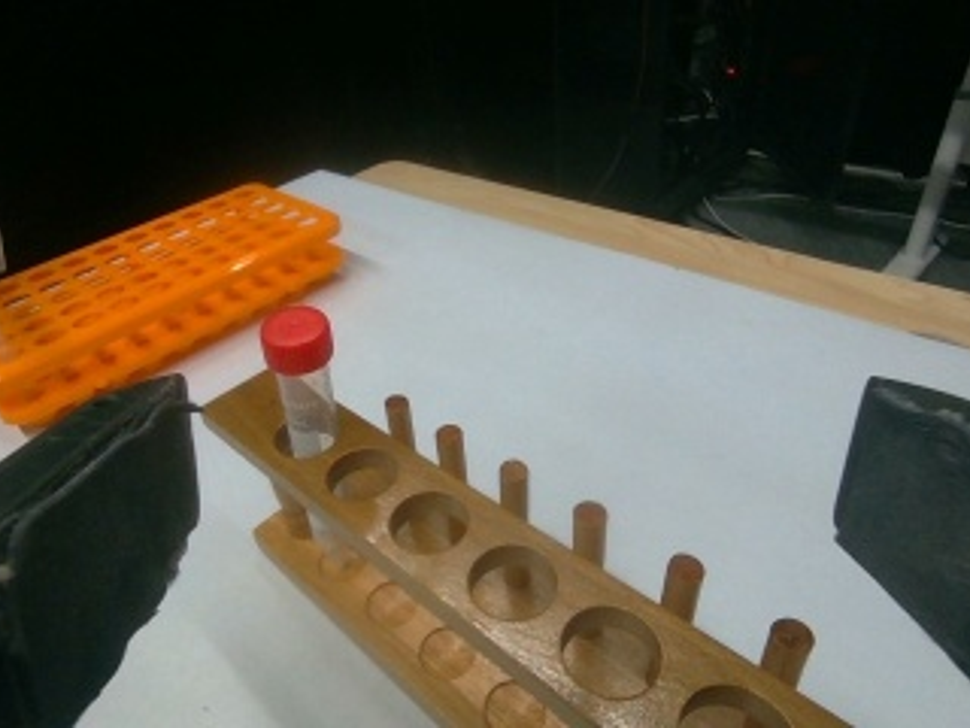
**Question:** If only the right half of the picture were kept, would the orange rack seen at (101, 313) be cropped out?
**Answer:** Yes.

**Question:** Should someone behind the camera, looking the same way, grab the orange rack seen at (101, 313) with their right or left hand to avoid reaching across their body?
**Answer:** Left.

